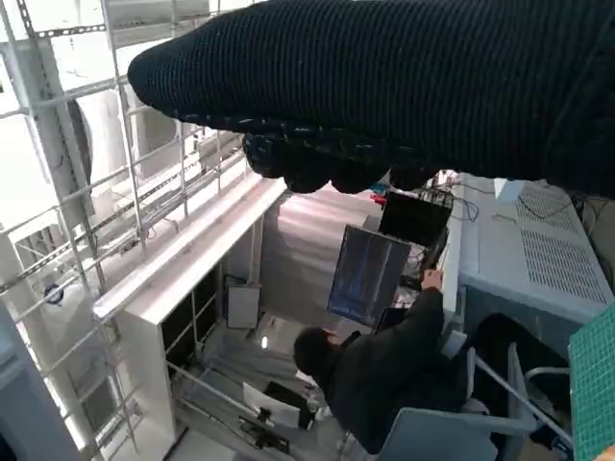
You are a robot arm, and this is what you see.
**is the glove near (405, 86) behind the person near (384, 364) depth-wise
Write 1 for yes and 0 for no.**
0

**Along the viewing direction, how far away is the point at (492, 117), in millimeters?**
around 57mm

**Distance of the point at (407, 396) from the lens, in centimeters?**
around 112cm

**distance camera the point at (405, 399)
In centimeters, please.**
around 112cm

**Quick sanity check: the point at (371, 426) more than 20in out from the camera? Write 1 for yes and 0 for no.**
1

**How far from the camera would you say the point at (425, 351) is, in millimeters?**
around 1158mm

